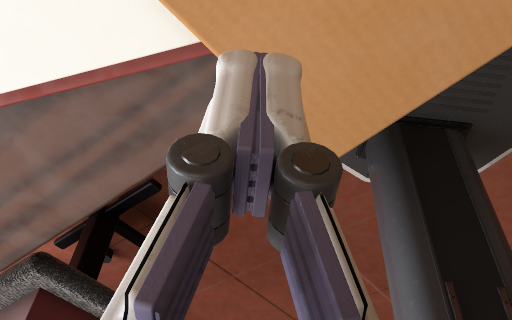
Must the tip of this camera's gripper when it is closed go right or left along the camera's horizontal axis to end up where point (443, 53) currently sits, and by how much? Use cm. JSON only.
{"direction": "right", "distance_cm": 13.2}

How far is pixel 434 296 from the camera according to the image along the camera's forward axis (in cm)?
72.7

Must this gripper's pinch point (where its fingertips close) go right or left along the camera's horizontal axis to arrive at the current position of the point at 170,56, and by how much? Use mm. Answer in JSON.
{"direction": "left", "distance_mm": 73}

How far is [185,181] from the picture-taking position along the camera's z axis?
9.8 centimetres

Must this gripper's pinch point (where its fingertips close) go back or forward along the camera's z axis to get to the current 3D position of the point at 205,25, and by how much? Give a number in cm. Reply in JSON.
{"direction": "forward", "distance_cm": 16.5}

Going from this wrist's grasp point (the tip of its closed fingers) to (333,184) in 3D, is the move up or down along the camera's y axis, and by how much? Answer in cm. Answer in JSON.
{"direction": "down", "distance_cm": 1.9}

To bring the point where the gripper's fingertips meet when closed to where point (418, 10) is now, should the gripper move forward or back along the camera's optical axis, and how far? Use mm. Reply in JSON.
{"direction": "forward", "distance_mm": 169}

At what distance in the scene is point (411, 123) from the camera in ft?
3.455

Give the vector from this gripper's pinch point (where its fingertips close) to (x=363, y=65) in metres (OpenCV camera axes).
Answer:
(0.076, -0.053, 0.193)

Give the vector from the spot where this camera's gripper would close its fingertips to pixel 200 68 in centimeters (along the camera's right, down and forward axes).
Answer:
(-5.0, -6.8, 28.2)

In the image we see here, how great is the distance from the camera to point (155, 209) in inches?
68.00

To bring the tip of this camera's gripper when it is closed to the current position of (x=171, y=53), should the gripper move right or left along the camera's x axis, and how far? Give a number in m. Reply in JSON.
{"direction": "left", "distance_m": 0.072}

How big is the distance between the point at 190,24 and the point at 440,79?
185 mm

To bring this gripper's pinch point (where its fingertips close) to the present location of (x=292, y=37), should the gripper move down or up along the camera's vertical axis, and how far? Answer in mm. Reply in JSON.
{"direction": "up", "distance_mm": 68}

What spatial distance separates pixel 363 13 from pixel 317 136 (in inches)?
4.04

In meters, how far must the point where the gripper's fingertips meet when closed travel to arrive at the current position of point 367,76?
0.220

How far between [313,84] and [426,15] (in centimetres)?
8.7

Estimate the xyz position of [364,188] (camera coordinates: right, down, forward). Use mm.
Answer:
(372, 98, 1589)

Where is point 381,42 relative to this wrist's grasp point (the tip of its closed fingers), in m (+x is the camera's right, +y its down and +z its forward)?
(0.086, -0.067, 0.183)

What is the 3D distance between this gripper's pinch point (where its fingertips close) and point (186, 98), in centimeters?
31.5
